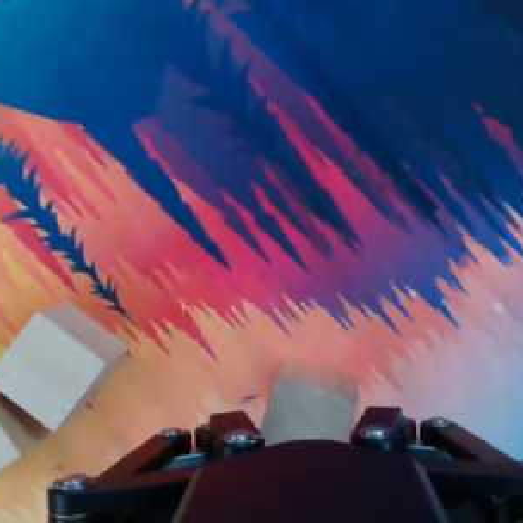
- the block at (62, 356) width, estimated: 3cm
